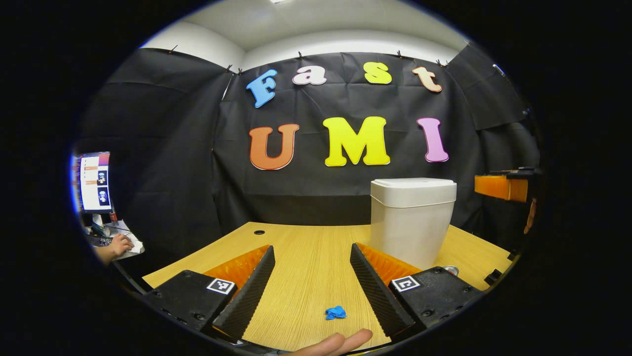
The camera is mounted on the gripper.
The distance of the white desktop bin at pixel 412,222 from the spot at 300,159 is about 0.64 metres.
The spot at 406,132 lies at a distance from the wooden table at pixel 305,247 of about 0.78 metres.
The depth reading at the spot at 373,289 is 0.08 metres.
